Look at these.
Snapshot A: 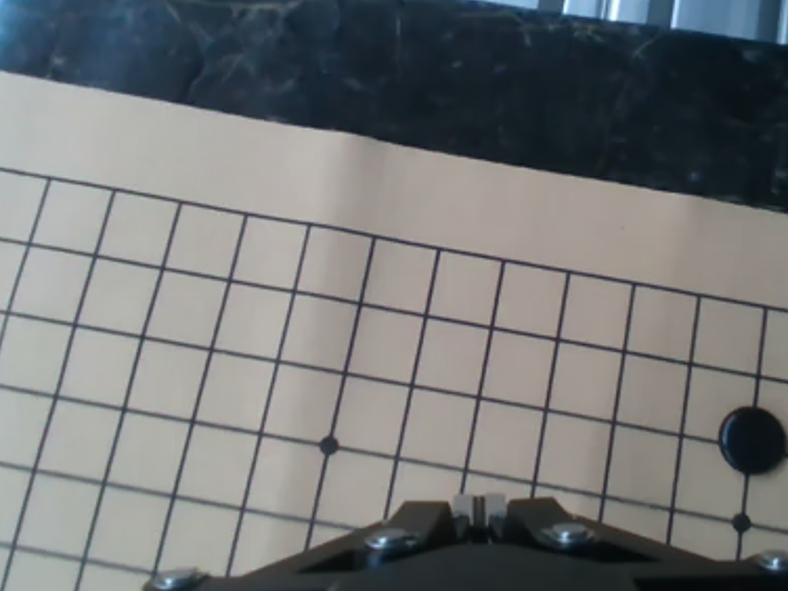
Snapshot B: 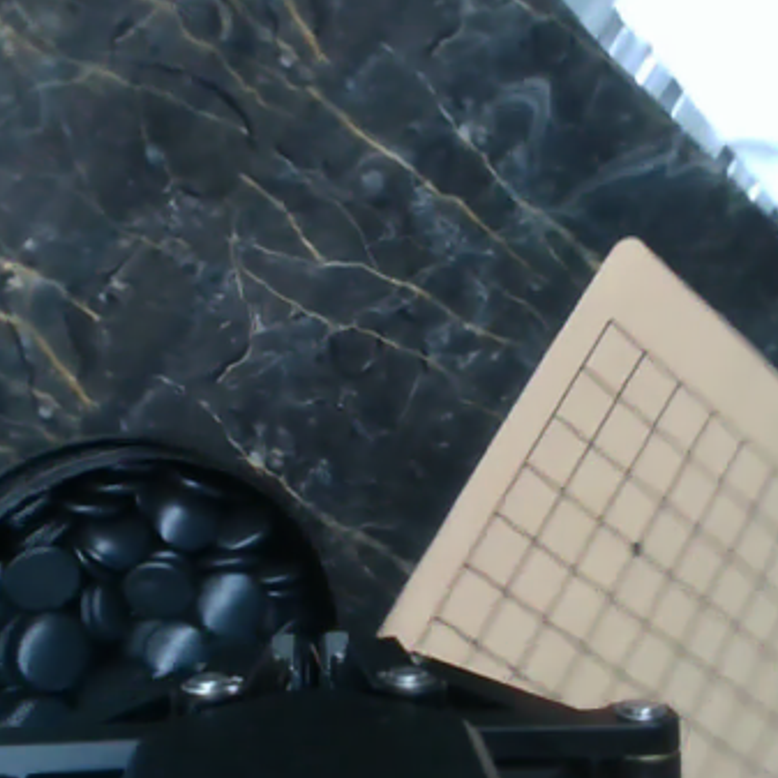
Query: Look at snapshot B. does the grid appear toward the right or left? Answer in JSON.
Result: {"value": "right"}
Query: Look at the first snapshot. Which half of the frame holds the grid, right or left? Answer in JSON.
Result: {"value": "left"}
